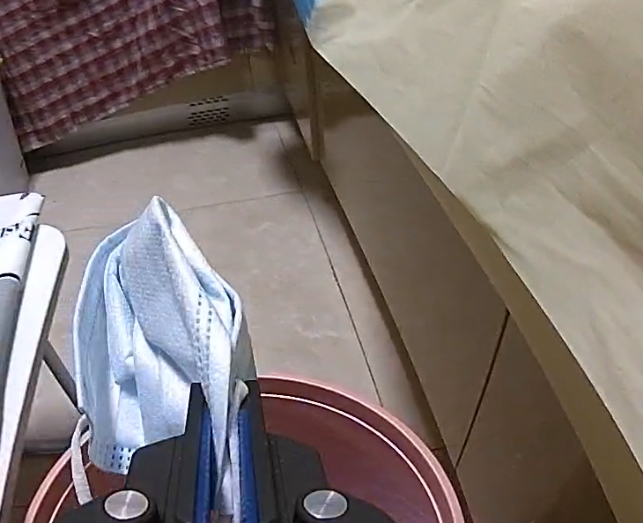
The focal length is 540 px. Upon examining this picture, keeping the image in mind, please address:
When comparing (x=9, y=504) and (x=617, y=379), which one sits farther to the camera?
(x=9, y=504)

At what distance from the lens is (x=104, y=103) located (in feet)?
3.638

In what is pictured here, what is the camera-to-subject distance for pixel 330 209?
39.09 inches

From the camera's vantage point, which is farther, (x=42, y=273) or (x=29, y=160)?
(x=29, y=160)

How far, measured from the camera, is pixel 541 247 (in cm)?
17.1

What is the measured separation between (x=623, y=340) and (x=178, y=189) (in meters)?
1.028

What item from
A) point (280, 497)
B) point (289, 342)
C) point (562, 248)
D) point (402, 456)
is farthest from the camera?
point (289, 342)

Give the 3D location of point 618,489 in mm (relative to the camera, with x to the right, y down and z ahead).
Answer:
(98, 69, 142)

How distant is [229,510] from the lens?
0.319ft

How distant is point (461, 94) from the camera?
0.218m

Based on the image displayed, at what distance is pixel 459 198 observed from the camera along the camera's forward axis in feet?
0.727

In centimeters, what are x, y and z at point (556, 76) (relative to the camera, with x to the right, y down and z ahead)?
(7.9, -5.9, 15.8)

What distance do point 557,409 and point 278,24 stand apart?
3.136 ft

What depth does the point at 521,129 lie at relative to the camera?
180 mm

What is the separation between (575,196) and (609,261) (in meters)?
0.024

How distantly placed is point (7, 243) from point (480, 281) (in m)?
0.377

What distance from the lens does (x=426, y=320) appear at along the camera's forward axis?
516 millimetres

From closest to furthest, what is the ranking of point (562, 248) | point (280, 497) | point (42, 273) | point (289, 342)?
point (280, 497) → point (562, 248) → point (42, 273) → point (289, 342)

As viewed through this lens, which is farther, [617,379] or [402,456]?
[402,456]

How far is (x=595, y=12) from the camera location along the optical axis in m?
0.134

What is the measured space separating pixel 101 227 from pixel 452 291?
76.4cm

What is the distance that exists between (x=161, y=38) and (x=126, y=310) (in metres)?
1.069

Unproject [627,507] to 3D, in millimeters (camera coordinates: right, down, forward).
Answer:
(100, 74, 137)
